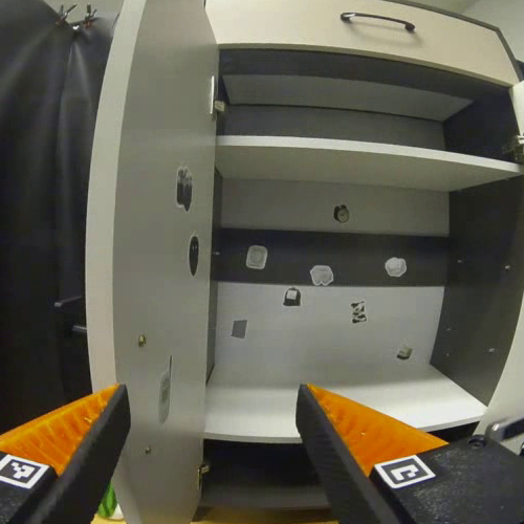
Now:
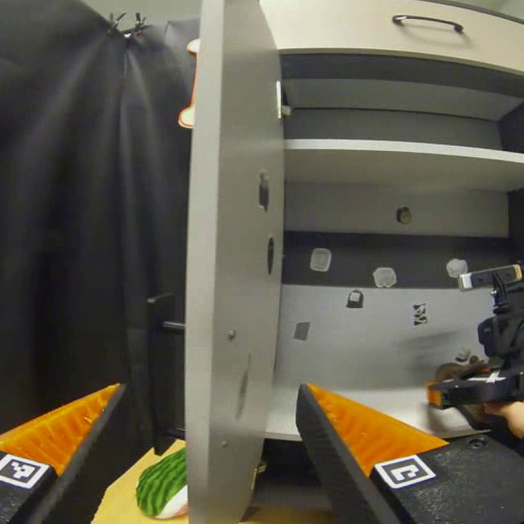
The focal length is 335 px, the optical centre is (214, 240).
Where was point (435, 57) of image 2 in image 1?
[382, 55]
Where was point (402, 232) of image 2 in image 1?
[340, 230]
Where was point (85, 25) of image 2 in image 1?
[33, 17]
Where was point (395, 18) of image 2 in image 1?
[343, 15]
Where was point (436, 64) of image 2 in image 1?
[383, 63]
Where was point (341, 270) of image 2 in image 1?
[277, 268]
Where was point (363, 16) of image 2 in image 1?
[311, 12]
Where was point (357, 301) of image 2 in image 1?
[294, 299]
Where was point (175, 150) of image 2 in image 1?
hidden
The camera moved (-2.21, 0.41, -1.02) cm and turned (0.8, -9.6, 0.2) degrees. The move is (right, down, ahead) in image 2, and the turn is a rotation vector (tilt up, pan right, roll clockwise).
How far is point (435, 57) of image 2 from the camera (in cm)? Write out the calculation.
Same point in image 1: (382, 55)
Lens distortion: too large to triangulate
Depth ≈ 33.7 cm
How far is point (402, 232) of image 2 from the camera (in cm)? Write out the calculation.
Same point in image 1: (340, 230)
Lens distortion: too large to triangulate
Depth ≈ 57.3 cm
